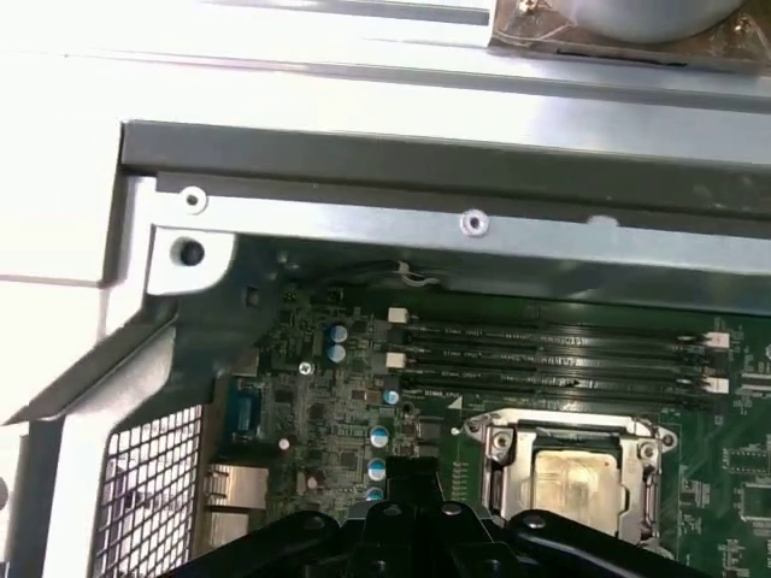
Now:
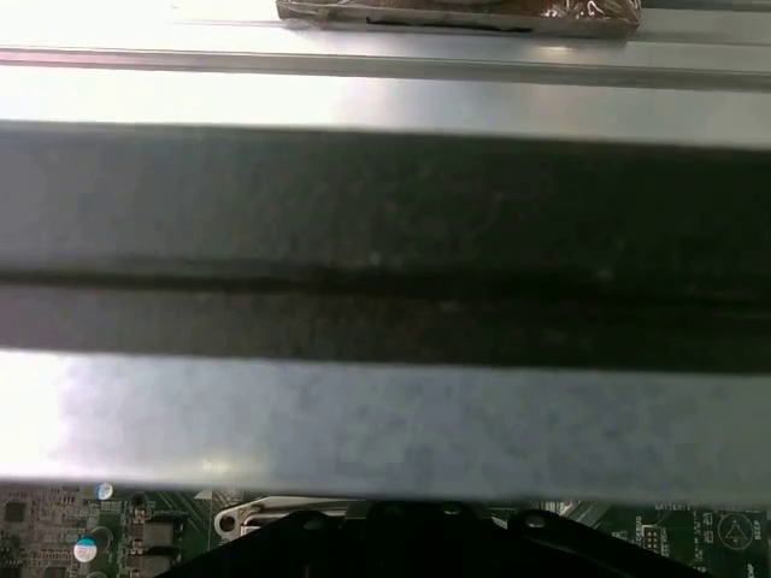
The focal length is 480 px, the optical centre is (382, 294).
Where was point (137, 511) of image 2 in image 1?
[406, 415]
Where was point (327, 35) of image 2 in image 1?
[523, 60]
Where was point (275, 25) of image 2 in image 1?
[481, 50]
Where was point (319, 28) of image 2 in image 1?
[518, 55]
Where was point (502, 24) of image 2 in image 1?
[663, 60]
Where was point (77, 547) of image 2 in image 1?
[374, 436]
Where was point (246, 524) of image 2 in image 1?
[488, 427]
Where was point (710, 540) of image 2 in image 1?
out of view
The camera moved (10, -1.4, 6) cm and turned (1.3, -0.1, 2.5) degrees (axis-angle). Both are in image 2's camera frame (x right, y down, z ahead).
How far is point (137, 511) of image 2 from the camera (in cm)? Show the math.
In image 1: (406, 415)
Lens distortion: small
Without the rotation = (406, 415) rotated by (-1.3, 0.1, -2.5) degrees = (413, 425)
Disparity in x = 413 - 137 = 276 px
Pixels from centre = 413 - 382 = 31 px
Depth = (focal length * move right - pixels from centre * move ahead) / disparity = (480 * 10 - 31 * 6) / 276 = (4800 - 186) / 276 = 4614 / 276 = 16.7 cm
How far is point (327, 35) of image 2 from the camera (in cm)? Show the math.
In image 1: (523, 60)
Lens distortion: small
Without the rotation = (523, 60) rotated by (-1.3, 0.1, -2.5) degrees = (512, 67)
Disparity in x = 512 - 327 = 185 px
Pixels from centre = 512 - 382 = 130 px
Depth = (focal length * move right - pixels from centre * move ahead) / disparity = (480 * 10 - 130 * 6) / 185 = (4800 - 780) / 185 = 4020 / 185 = 21.7 cm
